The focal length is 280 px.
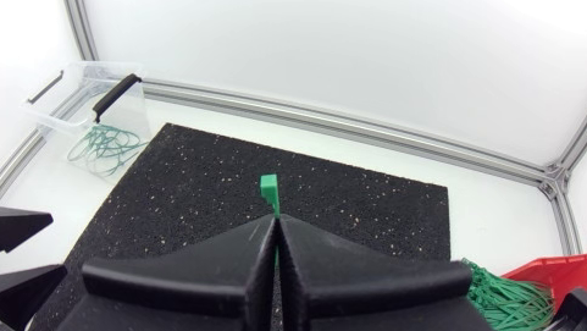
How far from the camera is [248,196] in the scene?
17.98 inches

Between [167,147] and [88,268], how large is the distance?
0.532 meters

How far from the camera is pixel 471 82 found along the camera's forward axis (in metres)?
0.446

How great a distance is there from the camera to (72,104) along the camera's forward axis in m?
0.542

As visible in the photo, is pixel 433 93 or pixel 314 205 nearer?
pixel 314 205

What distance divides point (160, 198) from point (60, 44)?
0.569 metres

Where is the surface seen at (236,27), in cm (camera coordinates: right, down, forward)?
(-11.5, -27.9, 50.4)

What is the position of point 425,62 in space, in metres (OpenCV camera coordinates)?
(0.250, -0.188, 0.454)

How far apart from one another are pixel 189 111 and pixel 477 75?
2.076 feet

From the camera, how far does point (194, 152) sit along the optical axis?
515 millimetres

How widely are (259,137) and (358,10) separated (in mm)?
316

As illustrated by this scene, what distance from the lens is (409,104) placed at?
1.734 ft

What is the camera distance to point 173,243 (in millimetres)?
386

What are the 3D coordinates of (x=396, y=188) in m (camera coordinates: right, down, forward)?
(0.185, 0.043, 0.478)

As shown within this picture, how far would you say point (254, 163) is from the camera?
1.651 ft

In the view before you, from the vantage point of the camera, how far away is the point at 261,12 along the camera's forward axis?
46.9cm

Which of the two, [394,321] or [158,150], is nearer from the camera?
[394,321]

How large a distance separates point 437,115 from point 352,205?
0.912 ft

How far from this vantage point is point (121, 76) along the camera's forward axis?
45.0cm

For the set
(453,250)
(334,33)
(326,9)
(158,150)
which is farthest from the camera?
(158,150)

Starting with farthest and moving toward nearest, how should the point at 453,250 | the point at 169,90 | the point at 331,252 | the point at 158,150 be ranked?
the point at 169,90 > the point at 158,150 > the point at 453,250 > the point at 331,252

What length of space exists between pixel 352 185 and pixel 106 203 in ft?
1.461

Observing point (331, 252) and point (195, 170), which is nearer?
point (331, 252)
